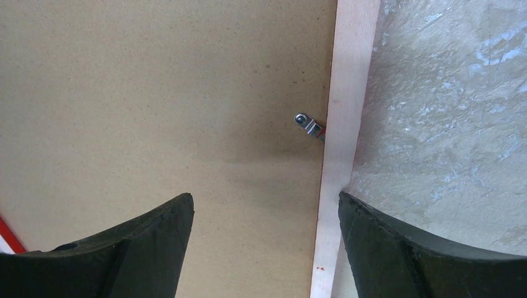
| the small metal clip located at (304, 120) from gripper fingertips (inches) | 2.0 |
